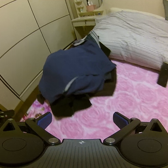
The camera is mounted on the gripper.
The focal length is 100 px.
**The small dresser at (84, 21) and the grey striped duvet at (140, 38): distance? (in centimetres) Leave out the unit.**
109.7

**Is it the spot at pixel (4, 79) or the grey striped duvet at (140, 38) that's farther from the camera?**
spot at pixel (4, 79)

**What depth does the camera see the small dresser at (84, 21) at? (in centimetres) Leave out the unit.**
134.8

